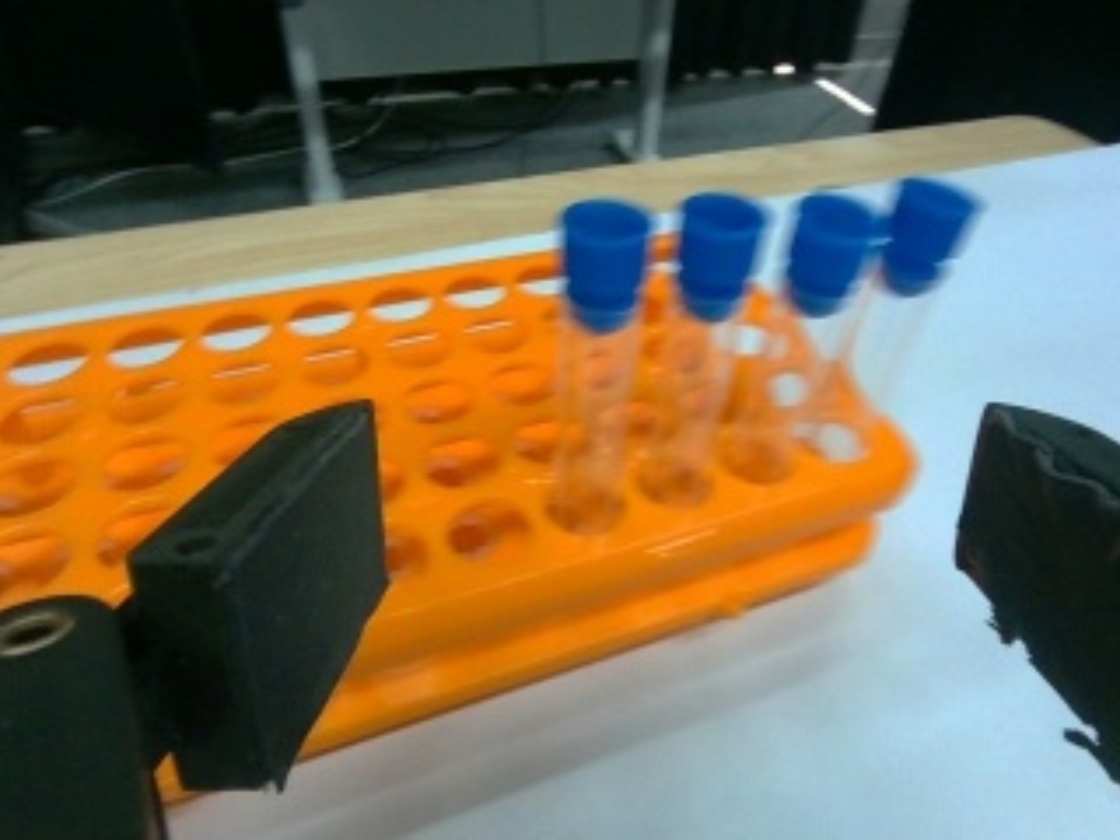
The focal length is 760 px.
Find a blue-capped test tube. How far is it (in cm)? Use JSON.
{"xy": [603, 225], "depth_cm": 12.9}
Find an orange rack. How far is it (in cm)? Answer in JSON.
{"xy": [47, 432], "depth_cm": 18.3}
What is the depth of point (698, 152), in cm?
194.9
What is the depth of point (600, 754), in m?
0.18
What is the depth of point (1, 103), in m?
1.53
